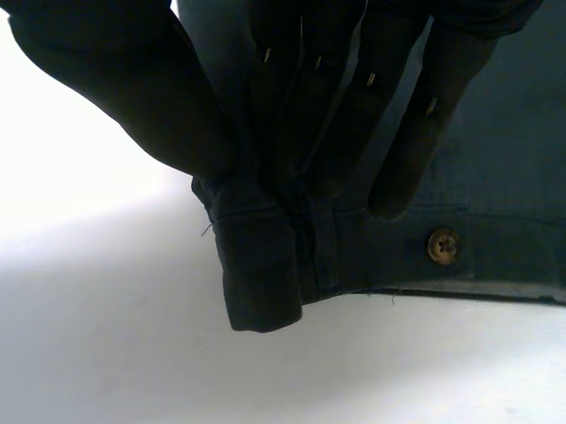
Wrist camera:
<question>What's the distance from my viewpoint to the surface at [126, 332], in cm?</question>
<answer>roughly 19.9 centimeters</answer>
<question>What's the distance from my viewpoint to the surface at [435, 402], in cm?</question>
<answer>roughly 20.6 centimeters</answer>
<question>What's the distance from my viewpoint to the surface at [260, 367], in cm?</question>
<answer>roughly 20.2 centimeters</answer>
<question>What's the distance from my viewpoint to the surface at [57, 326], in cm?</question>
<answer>roughly 19.7 centimeters</answer>
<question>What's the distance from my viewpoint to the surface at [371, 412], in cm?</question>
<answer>roughly 20.2 centimeters</answer>
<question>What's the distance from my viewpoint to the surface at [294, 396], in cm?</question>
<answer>roughly 20.0 centimeters</answer>
